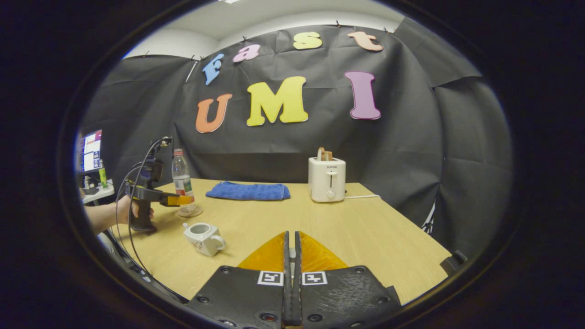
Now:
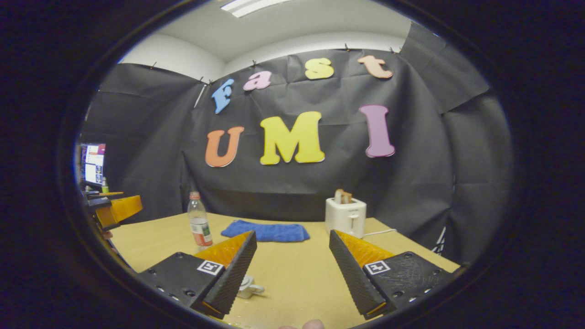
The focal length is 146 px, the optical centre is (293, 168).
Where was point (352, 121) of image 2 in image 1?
[337, 85]
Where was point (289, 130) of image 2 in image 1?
[275, 93]
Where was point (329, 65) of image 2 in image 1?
[317, 37]
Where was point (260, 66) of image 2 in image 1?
[250, 40]
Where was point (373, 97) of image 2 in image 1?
[360, 65]
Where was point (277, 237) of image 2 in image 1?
[257, 195]
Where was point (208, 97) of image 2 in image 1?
[199, 71]
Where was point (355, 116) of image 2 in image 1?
[341, 81]
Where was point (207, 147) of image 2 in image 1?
[197, 115]
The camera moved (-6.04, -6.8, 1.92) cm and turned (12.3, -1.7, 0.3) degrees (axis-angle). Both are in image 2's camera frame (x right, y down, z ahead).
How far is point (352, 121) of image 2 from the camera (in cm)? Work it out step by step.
In image 1: (337, 85)
Lens distortion: too large to triangulate
Depth by eye ≈ 67.4 cm
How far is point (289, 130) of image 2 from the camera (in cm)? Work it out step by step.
In image 1: (275, 93)
Lens distortion: too large to triangulate
Depth by eye ≈ 79.1 cm
